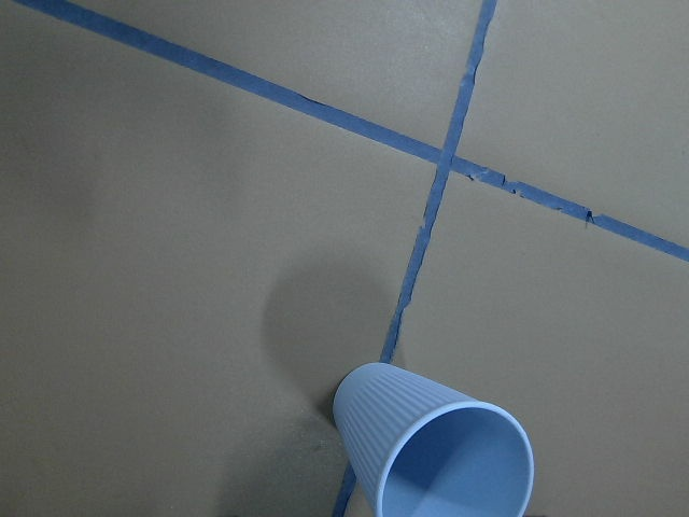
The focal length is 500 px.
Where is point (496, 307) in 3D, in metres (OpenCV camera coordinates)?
(0.107, 0.032, 0.352)

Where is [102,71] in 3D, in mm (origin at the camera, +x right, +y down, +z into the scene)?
(-126, -99, 261)

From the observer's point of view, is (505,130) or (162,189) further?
(505,130)

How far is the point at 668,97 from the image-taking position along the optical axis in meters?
0.384

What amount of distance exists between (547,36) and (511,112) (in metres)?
0.060

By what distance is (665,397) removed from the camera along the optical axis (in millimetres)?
415

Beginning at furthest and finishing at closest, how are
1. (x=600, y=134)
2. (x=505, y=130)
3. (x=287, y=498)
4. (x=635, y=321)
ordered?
(x=635, y=321)
(x=600, y=134)
(x=505, y=130)
(x=287, y=498)

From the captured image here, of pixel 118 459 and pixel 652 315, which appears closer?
pixel 118 459

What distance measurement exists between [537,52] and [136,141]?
267mm

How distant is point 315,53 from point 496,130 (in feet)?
0.432

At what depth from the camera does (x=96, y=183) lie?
265 millimetres

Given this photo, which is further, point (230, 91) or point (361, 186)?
point (361, 186)

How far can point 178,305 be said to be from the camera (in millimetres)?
284

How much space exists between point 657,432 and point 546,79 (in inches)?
11.93

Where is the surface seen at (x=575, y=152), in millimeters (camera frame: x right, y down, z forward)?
(166, -78, 360)

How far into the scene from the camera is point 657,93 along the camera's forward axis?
380 millimetres

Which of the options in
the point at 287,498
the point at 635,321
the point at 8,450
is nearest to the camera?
the point at 8,450

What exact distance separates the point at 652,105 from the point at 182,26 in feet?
1.116

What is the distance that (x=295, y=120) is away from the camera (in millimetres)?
295

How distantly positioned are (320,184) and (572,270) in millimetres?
202

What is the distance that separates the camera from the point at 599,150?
0.367 m

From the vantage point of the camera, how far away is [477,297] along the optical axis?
13.65 inches

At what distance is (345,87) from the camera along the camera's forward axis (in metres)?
0.302
